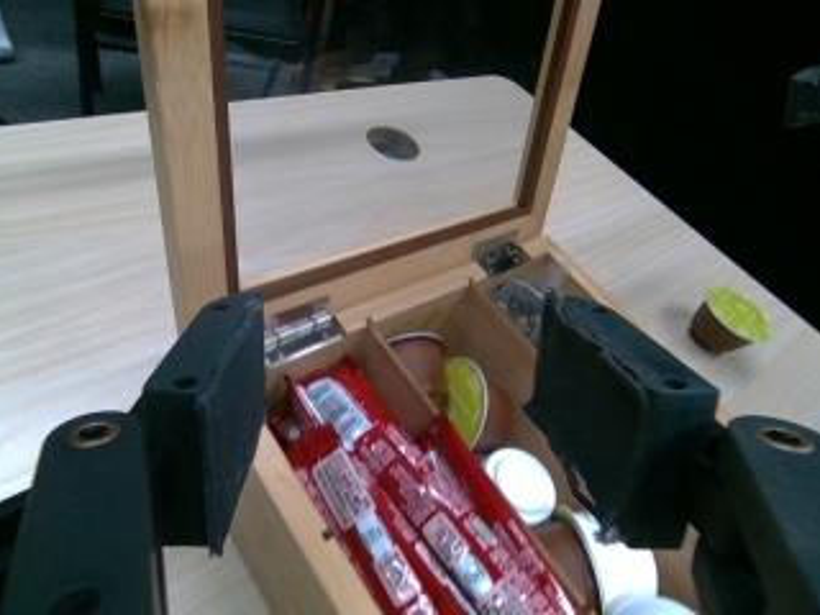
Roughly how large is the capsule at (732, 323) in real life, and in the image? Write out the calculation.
Physical size ≈ 5.0 cm
Edges: (714, 352), (749, 299)
Size in the image = sqrt((749 - 714)^2 + (352 - 299)^2) = 64 px
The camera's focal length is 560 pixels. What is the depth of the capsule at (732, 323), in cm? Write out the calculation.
Distance = focal length * physical size / size in the image = 560 * 5.0 / 64 = 43.8 cm
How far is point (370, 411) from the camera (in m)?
0.23
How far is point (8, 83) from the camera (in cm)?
135.6
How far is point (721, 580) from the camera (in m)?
0.06
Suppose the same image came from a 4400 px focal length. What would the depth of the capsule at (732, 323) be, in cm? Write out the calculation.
Distance = focal length * physical size / size in the image = 4400 * 5.0 / 64 = 343.8 cm
